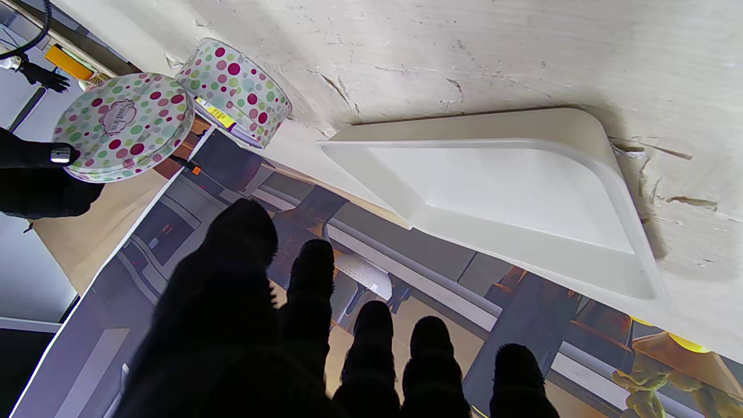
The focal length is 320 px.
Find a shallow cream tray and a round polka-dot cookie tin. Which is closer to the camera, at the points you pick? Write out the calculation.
Shallow cream tray: at (511, 192), depth ≈ 29.9 cm
Round polka-dot cookie tin: at (235, 89), depth ≈ 36.2 cm
Compare the depths: 29.9 < 36.2
Closer to the camera: shallow cream tray
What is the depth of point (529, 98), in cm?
18.8
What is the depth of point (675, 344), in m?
0.406
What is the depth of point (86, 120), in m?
0.312
